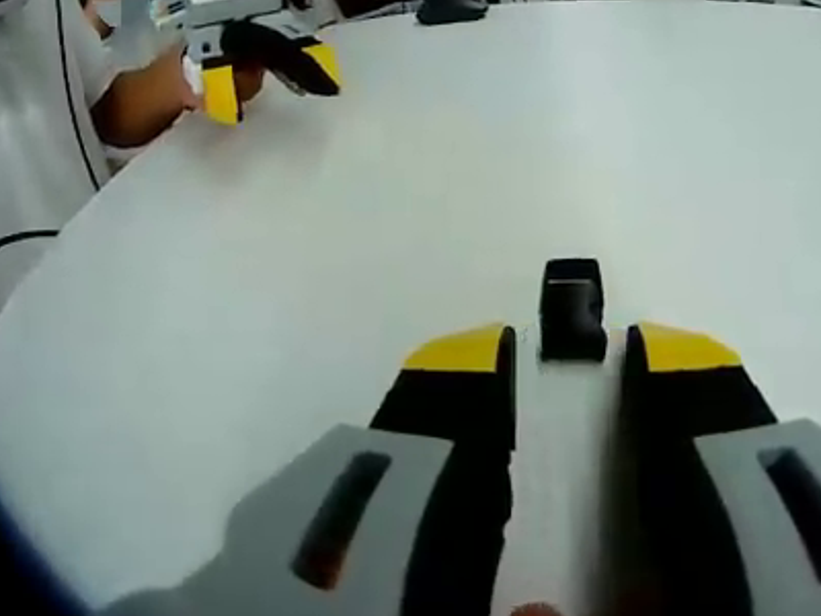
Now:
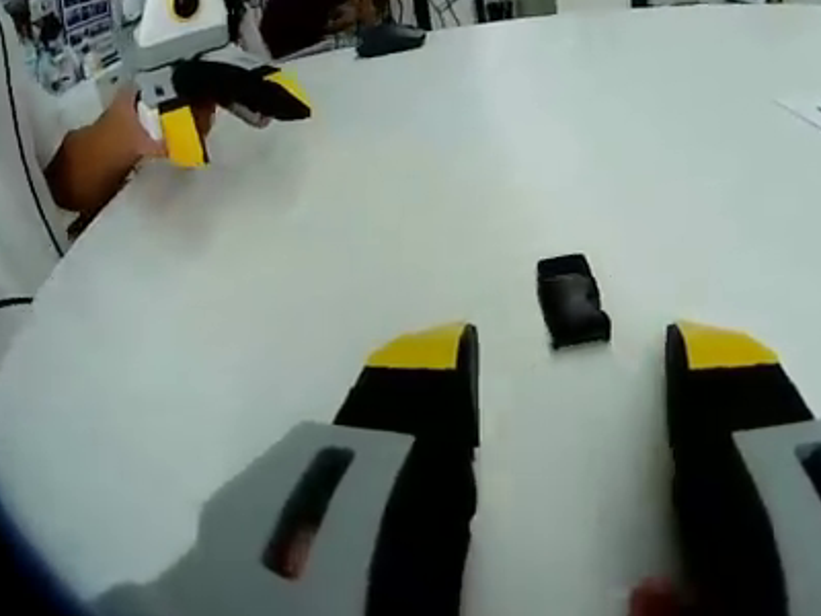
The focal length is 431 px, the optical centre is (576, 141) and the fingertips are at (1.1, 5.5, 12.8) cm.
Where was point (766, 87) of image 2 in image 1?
out of view
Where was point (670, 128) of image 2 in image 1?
[721, 129]
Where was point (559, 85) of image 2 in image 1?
[614, 71]
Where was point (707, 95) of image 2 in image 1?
[765, 98]
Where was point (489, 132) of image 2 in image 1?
[534, 113]
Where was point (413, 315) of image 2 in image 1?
[441, 302]
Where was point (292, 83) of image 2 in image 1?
[328, 58]
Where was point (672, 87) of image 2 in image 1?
[730, 85]
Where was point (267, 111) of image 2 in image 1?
[303, 83]
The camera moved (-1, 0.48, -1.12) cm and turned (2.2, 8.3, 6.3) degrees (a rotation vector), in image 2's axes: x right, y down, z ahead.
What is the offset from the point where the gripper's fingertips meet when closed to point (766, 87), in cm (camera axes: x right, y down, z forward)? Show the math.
In image 1: out of view, so can't triangulate
Depth by eye ≈ 32.9 cm
Right of the camera ≈ 15.7 cm
Down from the camera ≈ -4.4 cm
From the fingertips = (right, down, depth) − fingertips = (15.7, -4.4, 32.9) − (1.1, 5.5, 12.8) = (14.6, -9.9, 20.1) cm
Between the fingers? no
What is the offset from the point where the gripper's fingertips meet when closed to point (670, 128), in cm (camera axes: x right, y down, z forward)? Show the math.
In image 1: (721, 129)
Lens distortion: too large to triangulate
Depth by eye ≈ 27.3 cm
Right of the camera = (x − centre x) × depth ÷ focal length = (670 − 576) × 27.3 ÷ 431 = 6.0 cm
Down from the camera = (y − centre y) × depth ÷ focal length = (128 − 141) × 27.3 ÷ 431 = -0.8 cm
From the fingertips = (right, down, depth) − fingertips = (6.0, -0.8, 27.3) − (1.1, 5.5, 12.8) = (4.9, -6.3, 14.5) cm
Between the fingers? no
